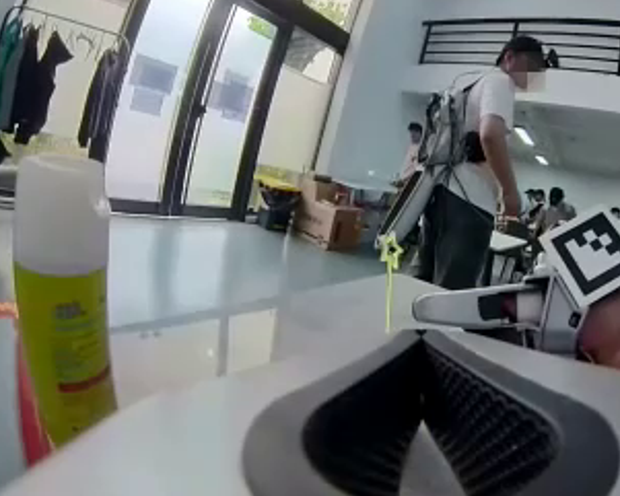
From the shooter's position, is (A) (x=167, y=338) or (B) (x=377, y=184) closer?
(A) (x=167, y=338)

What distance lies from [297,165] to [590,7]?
175.61 inches

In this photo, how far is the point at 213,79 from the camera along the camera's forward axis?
2.97 meters

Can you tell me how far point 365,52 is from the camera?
3.57 meters

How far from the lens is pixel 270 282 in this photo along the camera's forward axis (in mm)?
2425

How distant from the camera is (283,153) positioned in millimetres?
3804

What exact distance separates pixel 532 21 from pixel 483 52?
0.85 metres

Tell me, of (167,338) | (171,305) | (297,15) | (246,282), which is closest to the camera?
(167,338)

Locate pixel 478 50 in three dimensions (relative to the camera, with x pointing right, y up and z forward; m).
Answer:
(2.278, 2.820, 3.369)

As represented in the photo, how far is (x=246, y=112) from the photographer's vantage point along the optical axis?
3.33 m

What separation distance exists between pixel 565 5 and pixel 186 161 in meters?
5.04

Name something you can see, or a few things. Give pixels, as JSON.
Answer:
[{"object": "bottle", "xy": [62, 301]}]

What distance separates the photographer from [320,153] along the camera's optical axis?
4.04 meters

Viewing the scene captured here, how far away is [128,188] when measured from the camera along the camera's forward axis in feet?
9.67

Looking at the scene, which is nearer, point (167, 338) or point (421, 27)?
point (167, 338)

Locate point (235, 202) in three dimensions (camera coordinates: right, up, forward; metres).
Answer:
(-0.855, 0.497, 3.678)

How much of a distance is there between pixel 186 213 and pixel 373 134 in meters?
2.64

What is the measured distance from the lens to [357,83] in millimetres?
3703
